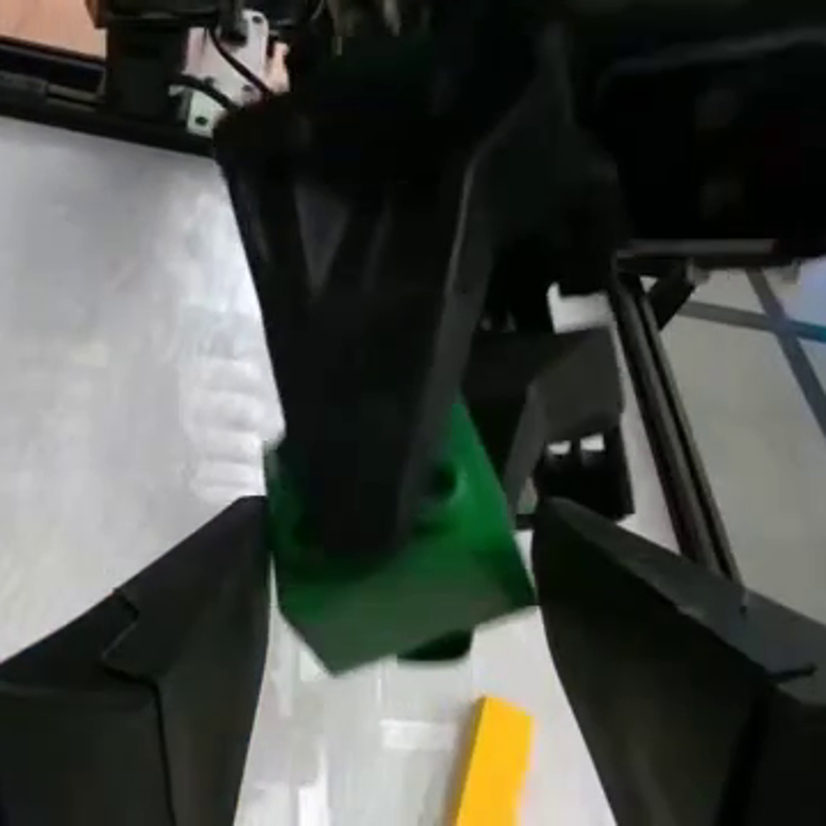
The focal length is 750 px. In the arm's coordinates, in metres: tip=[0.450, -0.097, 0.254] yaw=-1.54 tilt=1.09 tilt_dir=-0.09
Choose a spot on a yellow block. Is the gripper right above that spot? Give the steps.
Yellow block: pixel (489, 756)
Spot straight below the gripper: (397, 540)
Error right in the image ≈ 0.119 m
Error up in the image ≈ 0.042 m, ignoring height (the point only appears below the landing spot because of the viewpoint)
Image right, in the arm's axes = (cos(yaw), sin(yaw)) = (cos(-1.54), sin(-1.54)) = (0.031, -1.000)
Image up, in the arm's axes = (-sin(yaw), cos(yaw)) = (1.000, 0.031)
Move = error right * image right + error up * image up = 0.119 * (0.031, -1.000) + 0.042 * (1.000, 0.031) = (0.046, -0.118) m
Target = tip + move = (0.450, -0.097) + (0.046, -0.118) = (0.496, -0.215) m
Distance to move = sqrt(0.046^2 + (-0.118)^2) = 0.127 m
Lined up (within 0.02 m)? 0.127 >= 0.02, so no
